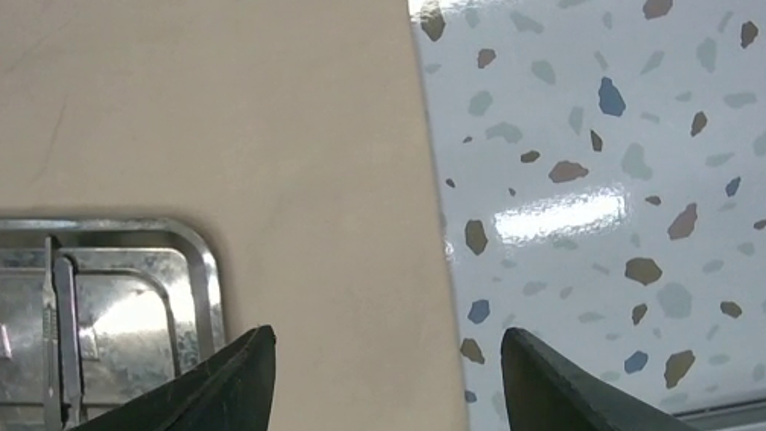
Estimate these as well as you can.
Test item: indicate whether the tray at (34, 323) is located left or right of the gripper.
Left, as far as I can tell.
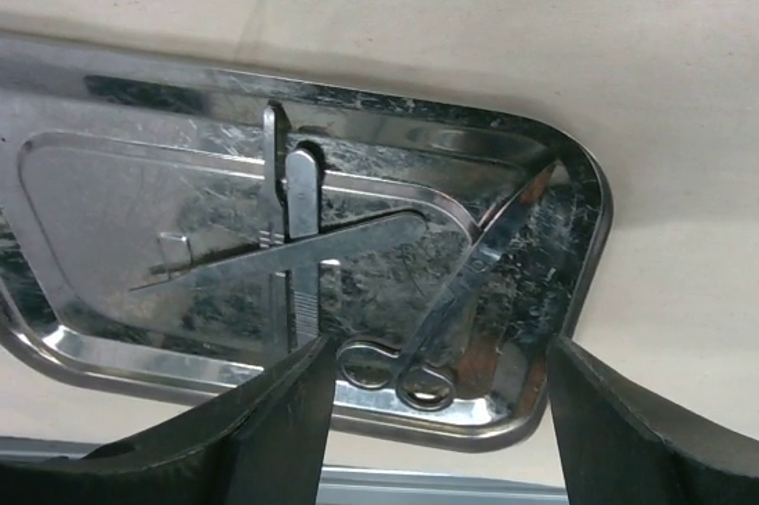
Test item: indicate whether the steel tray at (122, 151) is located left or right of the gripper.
Left, as far as I can tell.
